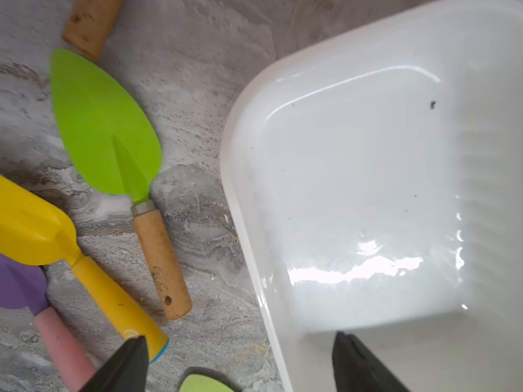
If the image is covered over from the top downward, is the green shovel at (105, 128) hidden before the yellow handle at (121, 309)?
yes

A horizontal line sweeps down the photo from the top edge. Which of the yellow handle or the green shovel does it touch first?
the green shovel

